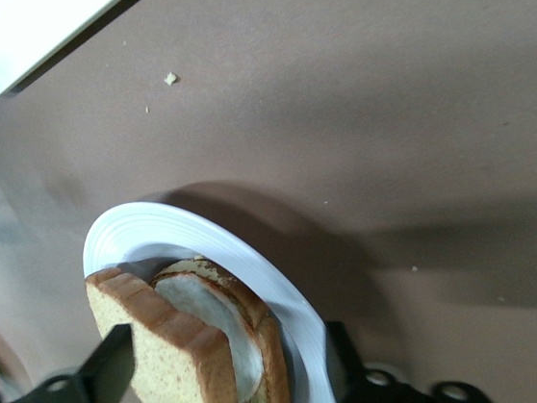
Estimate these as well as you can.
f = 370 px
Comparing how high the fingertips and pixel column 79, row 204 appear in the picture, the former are lower.
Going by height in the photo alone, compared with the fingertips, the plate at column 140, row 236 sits higher.
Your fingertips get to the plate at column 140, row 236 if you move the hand 2 inches left, 1 inch up and 3 inches forward.
